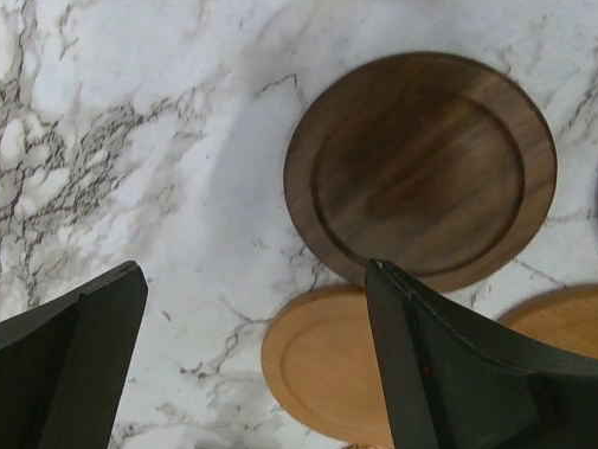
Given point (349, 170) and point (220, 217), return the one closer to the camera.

point (349, 170)

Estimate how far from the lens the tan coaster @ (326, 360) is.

8.1 inches, roughly.

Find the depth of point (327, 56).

About 5.9 inches.

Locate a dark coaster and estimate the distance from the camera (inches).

(420, 165), 6.1 inches

